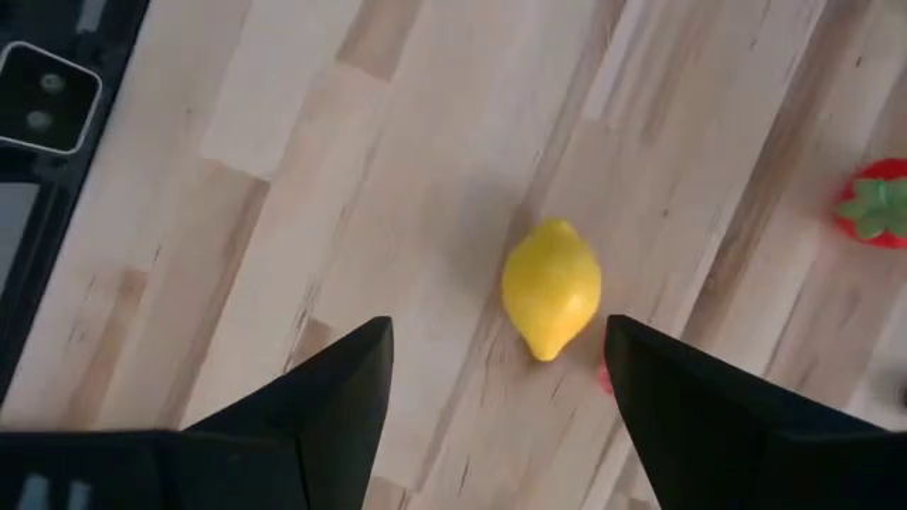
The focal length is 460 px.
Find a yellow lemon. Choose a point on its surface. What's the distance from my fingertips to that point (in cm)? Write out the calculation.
Where the fingertips would meet: at (505, 336), depth ≈ 10.9 cm
Yellow lemon: at (553, 274), depth ≈ 19.2 cm
Ahead = object depth − fingertip depth = 19.2 − 10.9 = 8.3 cm
Right of the fingertips ≈ 2.8 cm
Down from the fingertips ≈ -1.2 cm
Total distance = √(ahead² + right² + down²) = √(8.3² + 2.8² + (-1.2)²) = 8.8 cm
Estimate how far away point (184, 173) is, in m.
0.235
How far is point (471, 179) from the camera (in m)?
0.228
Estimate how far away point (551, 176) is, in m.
0.226
